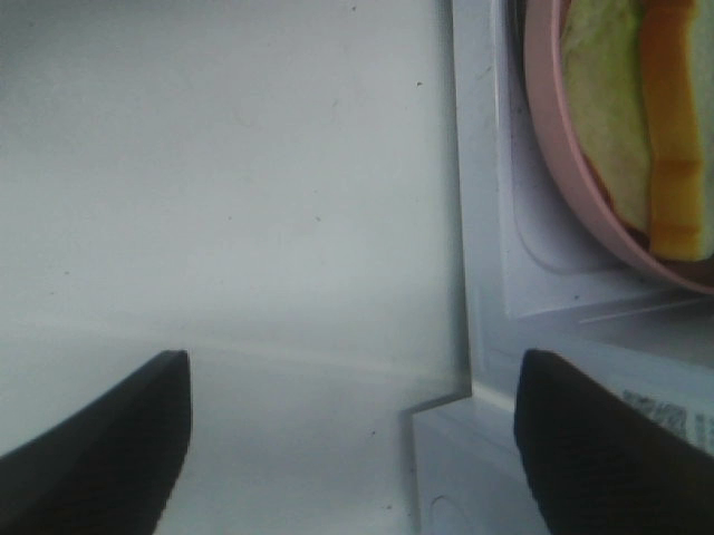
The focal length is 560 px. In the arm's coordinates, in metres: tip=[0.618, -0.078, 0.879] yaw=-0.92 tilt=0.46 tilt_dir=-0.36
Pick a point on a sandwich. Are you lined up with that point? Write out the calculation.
Sandwich: at (626, 110)
Spot straight below the gripper: (231, 281)
Gap right in the image ≈ 0.147 m
Gap up in the image ≈ 0.073 m
Image right, in the arm's axes = (cos(yaw), sin(yaw)) = (cos(-0.92), sin(-0.92)) = (0.606, -0.796)
Image up, in the arm's axes = (-sin(yaw), cos(yaw)) = (0.796, 0.606)
Move = gap right × image right + gap up × image up = 0.147 × (0.606, -0.796) + 0.073 × (0.796, 0.606) = (0.147, -0.073) m
New position = tip + move = (0.618, -0.078) + (0.147, -0.073) = (0.765, -0.151) m
Length of the move = √(0.147² + (-0.073)²) = 0.164 m
Lined up (within 0.02 m)? 0.164 ≥ 0.02, so no
